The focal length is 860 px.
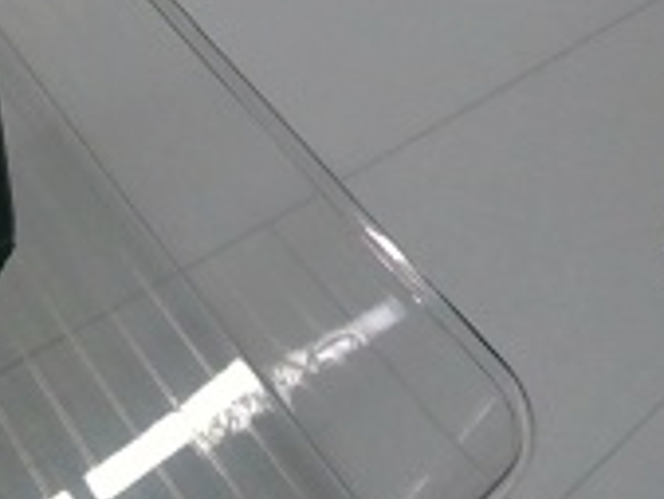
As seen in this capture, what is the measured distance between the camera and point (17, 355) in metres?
0.180

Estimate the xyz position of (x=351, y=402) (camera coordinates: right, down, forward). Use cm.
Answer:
(0.4, 3.3, 19.1)

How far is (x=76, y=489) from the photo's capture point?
0.554ft

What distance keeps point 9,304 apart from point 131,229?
0.108ft

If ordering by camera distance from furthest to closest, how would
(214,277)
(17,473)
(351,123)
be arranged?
(351,123), (214,277), (17,473)

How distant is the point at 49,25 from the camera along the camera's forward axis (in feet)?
0.761

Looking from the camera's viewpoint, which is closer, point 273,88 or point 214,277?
point 214,277

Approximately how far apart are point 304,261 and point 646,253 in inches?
3.66

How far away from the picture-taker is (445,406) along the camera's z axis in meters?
0.195

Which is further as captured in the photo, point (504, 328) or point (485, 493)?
point (504, 328)

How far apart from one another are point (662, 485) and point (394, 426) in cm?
6.1

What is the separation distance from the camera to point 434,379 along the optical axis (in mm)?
198

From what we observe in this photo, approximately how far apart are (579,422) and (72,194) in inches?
5.11

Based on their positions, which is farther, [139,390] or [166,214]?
[166,214]

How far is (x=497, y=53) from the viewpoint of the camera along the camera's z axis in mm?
262

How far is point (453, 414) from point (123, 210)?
91 mm

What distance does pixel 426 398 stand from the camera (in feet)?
0.640

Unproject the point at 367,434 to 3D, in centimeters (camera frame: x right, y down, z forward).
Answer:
(0.7, 3.9, 18.8)

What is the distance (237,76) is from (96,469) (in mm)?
114

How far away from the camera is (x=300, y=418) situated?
18.6 centimetres

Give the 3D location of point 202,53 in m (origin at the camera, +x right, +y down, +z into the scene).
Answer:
(-0.037, -0.056, 0.238)

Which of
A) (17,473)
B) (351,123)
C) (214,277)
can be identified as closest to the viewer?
(17,473)

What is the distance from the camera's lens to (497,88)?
0.831ft
